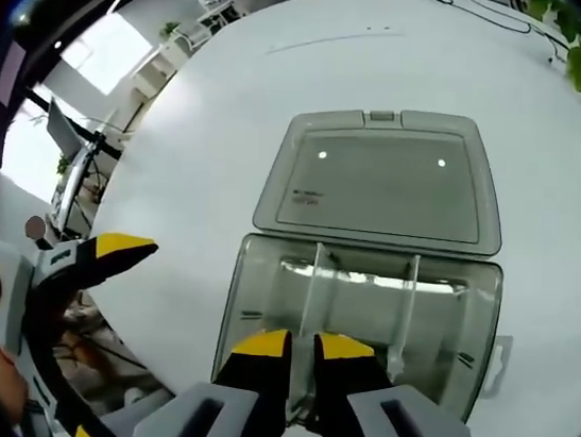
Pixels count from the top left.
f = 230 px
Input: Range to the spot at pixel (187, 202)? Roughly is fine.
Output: 26 centimeters
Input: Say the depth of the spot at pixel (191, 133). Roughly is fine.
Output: 33 centimeters
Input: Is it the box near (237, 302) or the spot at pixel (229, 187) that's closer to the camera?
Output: The box near (237, 302)
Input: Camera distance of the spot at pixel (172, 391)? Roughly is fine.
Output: 18 centimeters
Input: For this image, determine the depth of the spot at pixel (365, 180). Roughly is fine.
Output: 15 centimeters
